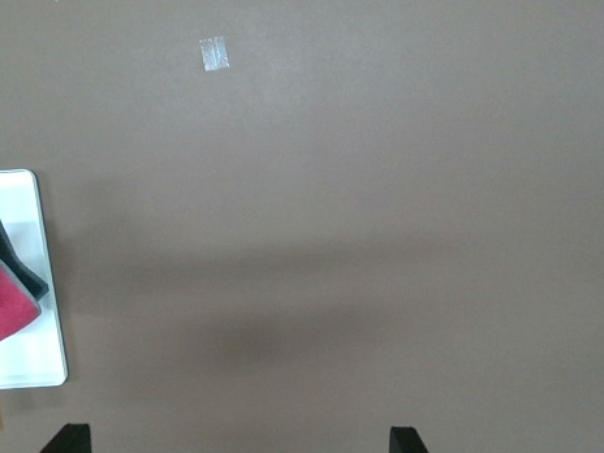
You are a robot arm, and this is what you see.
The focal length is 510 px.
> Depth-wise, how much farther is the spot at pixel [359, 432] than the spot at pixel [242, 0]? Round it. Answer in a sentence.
The offset in depth of the spot at pixel [359, 432] relative to the spot at pixel [242, 0] is 0.08 m.
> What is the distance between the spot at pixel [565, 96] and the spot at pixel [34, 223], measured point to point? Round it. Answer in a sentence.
From the spot at pixel [565, 96] to the spot at pixel [34, 223] it is 0.56 m.
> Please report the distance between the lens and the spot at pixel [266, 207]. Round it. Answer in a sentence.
The photo places the spot at pixel [266, 207] at a depth of 0.53 m.
